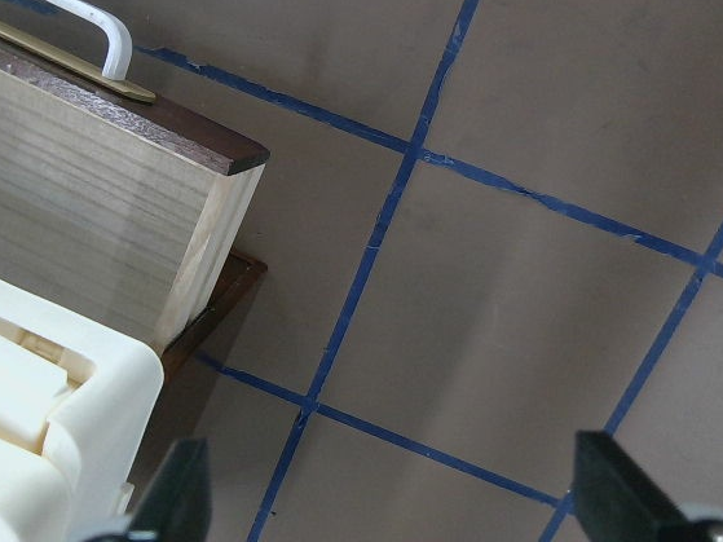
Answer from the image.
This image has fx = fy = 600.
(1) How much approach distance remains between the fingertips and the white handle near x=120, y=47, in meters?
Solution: 0.168
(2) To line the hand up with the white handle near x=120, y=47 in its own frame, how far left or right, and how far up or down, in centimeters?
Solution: left: 12.9, then up: 14.1
